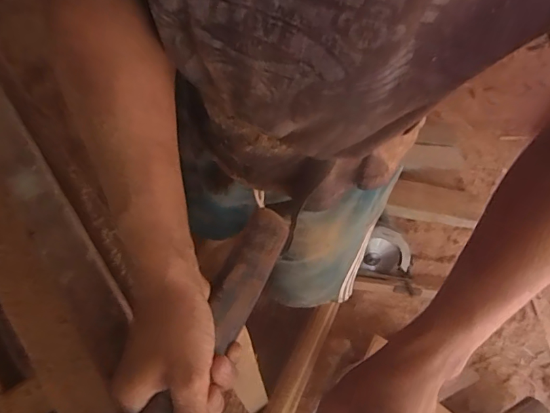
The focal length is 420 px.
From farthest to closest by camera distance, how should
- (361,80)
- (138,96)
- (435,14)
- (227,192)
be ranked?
(227,192) > (138,96) > (361,80) > (435,14)

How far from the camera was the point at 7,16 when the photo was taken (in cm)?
169.8

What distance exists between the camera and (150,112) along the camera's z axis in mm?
309

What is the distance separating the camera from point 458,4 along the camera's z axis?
22.7cm

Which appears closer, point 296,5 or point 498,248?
point 296,5

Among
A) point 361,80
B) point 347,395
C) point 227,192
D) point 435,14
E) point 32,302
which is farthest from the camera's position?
point 227,192

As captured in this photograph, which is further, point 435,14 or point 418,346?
point 418,346

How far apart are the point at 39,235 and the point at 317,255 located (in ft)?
1.37

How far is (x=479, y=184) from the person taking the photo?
1.58 m

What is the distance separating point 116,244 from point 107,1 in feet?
0.92

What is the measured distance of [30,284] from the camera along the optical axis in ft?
1.50

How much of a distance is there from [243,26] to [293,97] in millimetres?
59

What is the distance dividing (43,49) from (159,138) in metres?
1.80

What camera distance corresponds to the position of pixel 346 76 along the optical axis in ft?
0.88

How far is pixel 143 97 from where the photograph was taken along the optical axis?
0.30 metres

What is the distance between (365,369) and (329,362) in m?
0.79

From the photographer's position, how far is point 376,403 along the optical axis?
316 millimetres

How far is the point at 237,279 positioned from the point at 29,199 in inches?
9.46

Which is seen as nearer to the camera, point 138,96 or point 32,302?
point 138,96

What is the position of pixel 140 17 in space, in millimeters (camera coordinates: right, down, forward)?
(-102, -138, 315)

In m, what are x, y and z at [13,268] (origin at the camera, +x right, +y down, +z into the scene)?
(-0.311, 0.075, 0.462)

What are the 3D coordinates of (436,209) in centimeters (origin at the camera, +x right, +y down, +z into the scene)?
(54.1, 1.8, 147.4)

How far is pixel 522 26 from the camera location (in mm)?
242
